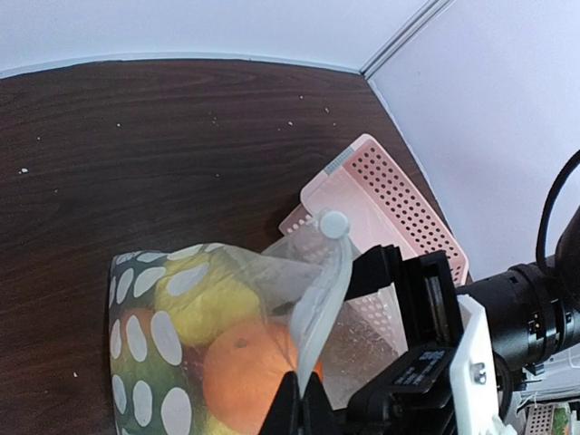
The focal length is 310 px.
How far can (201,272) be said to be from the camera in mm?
189

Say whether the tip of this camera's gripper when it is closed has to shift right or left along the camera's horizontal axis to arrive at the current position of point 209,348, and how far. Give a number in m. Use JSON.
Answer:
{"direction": "left", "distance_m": 0.049}

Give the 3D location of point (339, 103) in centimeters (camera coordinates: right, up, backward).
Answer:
(8.9, 26.2, -61.0)

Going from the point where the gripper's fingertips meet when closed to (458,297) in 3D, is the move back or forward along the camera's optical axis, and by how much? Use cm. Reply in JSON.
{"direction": "forward", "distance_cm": 3.3}

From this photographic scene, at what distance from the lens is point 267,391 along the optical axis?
5.23 inches

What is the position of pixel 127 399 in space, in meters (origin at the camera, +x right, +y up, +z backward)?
(-0.137, -0.139, -0.192)

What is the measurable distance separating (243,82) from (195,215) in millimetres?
275

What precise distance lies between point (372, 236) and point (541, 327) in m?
0.39

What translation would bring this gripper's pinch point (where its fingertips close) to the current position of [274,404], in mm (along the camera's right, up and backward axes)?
(-7, 6, 22)

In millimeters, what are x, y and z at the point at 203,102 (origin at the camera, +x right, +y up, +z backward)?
(-145, 190, -427)

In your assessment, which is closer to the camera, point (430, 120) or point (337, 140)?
point (337, 140)

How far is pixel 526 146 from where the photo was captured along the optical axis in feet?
1.69

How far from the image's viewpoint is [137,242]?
30.7 cm

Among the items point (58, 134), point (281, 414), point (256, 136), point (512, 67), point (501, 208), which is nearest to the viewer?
point (281, 414)

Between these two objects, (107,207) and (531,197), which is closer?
(107,207)

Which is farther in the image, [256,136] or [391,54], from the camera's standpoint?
[391,54]

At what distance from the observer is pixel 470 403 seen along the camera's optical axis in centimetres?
6.4

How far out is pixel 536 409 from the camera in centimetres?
56.3

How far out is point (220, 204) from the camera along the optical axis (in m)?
0.38

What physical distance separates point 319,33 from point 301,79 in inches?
4.40

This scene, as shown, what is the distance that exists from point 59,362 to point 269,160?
381 millimetres

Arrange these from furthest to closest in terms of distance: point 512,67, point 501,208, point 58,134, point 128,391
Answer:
point 501,208 > point 512,67 > point 58,134 > point 128,391

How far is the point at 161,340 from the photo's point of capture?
0.576 ft

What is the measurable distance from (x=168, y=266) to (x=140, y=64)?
373mm

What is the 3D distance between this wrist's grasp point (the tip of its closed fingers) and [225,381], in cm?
6.7

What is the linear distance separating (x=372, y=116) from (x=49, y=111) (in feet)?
2.07

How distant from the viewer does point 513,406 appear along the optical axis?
1.828 ft
